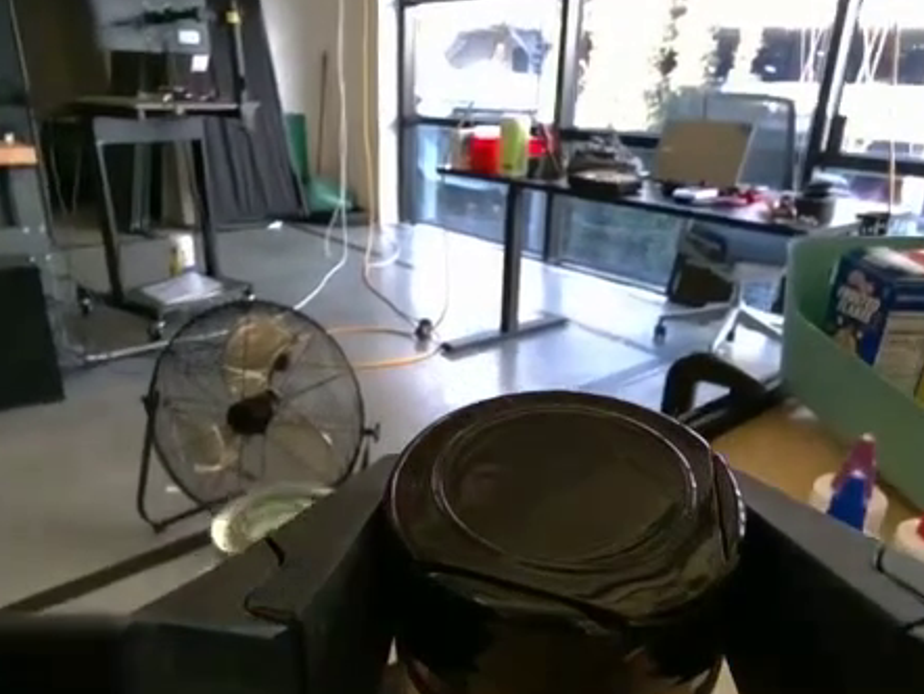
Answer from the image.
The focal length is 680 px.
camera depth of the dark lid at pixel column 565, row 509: 8.5 centimeters
